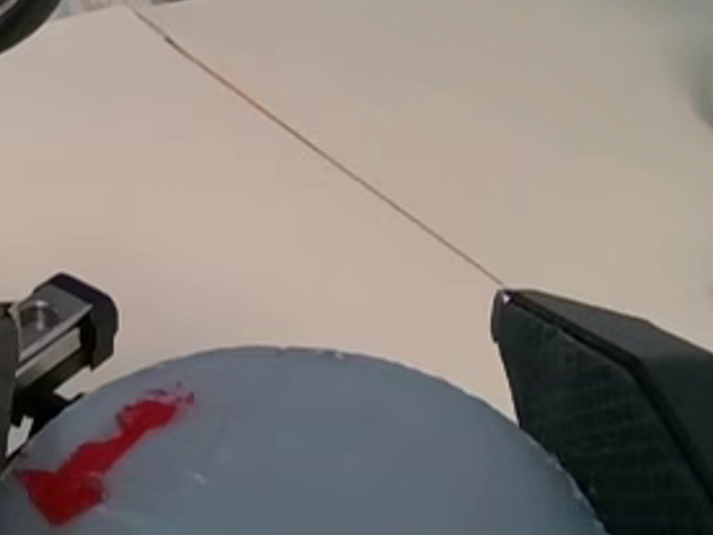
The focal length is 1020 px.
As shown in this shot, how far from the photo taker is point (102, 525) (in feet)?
0.24

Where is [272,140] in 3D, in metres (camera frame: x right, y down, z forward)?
(-0.044, -0.066, 0.525)

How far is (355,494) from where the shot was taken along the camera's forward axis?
0.252 ft

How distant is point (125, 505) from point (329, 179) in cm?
42.3

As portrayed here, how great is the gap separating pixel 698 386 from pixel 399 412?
0.02 metres

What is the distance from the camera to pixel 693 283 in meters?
0.44

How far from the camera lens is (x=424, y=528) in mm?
75

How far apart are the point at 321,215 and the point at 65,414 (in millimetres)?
382

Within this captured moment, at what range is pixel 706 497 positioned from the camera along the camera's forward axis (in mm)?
69

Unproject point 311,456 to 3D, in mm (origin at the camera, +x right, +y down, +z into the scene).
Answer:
(-4, 14, 79)

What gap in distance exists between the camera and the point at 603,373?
0.276ft

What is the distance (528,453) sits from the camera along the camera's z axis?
0.08 metres

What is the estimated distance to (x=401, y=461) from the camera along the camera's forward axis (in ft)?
0.26

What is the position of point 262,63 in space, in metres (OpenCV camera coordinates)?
(-0.057, -0.123, 0.610)

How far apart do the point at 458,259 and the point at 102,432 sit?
367mm

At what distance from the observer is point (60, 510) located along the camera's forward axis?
75 millimetres
